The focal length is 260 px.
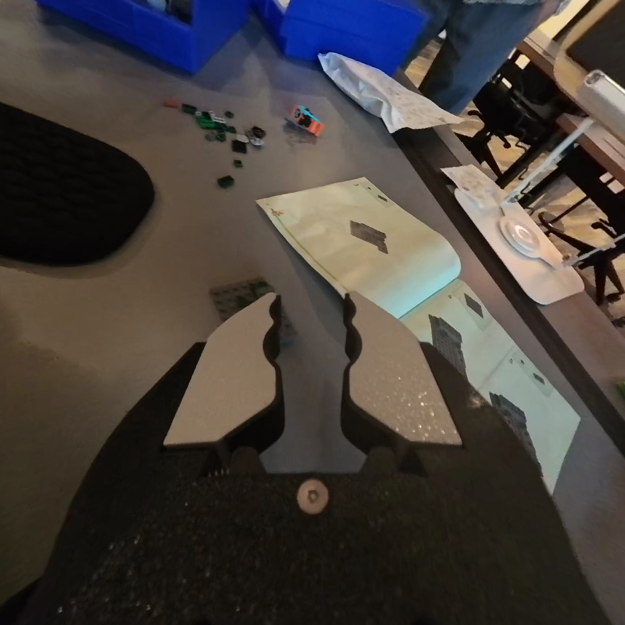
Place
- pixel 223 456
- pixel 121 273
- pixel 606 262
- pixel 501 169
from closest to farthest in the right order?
1. pixel 223 456
2. pixel 121 273
3. pixel 606 262
4. pixel 501 169

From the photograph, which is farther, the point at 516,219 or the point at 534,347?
the point at 516,219

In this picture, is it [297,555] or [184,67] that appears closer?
[297,555]

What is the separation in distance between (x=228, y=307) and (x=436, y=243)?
0.245m

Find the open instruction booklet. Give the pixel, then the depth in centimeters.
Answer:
[365, 243], 28.6 centimeters

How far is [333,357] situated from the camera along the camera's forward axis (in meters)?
0.227

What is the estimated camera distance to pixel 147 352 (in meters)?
0.184

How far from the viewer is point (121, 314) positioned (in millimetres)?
190

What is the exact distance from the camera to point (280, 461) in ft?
0.588

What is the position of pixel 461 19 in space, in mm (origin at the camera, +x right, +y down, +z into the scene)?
(417, -819, 734)

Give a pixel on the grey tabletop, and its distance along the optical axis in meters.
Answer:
(169,236), 0.231 meters

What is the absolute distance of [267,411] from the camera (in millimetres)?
70

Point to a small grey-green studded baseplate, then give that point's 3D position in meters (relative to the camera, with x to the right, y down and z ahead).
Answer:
[242, 297], at (-0.060, -0.013, 0.223)

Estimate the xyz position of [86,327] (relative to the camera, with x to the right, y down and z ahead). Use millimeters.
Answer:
(-155, 11, 179)

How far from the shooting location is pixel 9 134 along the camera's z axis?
0.671ft

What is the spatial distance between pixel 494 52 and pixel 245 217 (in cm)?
103.1

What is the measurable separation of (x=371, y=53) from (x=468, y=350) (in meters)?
0.603

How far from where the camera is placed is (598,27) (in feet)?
0.992

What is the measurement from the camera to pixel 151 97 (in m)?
0.306

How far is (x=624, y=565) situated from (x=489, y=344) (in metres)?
0.205
